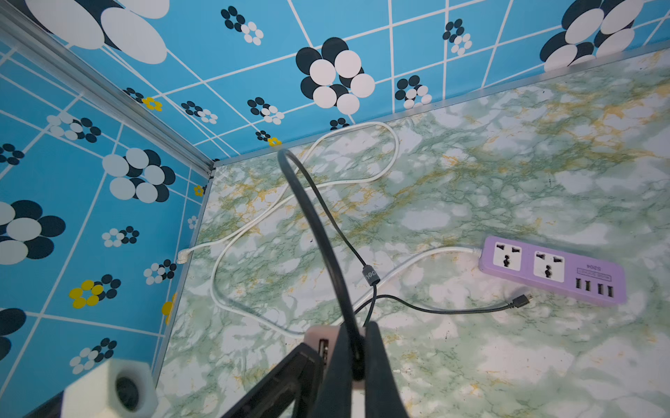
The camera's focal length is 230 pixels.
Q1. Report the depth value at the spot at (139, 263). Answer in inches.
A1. 20

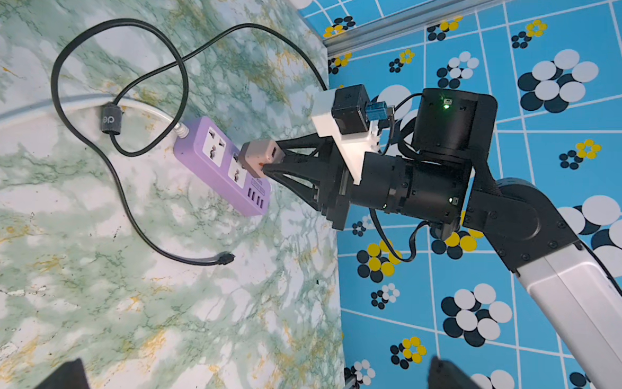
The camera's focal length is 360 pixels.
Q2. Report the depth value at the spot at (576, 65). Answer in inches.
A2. 29

